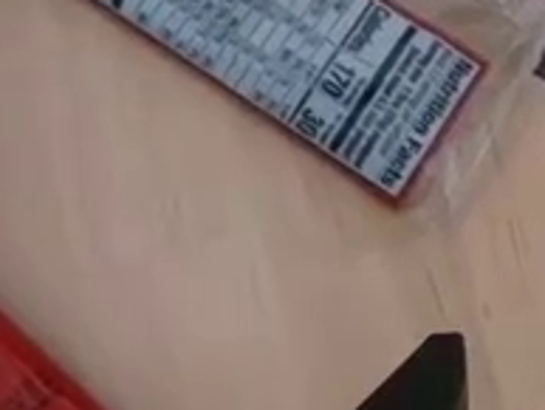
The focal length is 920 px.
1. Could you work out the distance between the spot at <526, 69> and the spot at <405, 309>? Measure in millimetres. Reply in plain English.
It comes to 73 mm.
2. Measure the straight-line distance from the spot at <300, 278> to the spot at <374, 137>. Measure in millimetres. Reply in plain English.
I'd say 40 mm.
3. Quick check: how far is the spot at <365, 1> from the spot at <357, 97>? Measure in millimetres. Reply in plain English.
It's about 26 mm.
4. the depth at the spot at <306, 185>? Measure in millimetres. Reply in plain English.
I'd say 233 mm.
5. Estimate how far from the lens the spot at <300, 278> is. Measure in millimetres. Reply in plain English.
It's 227 mm away.
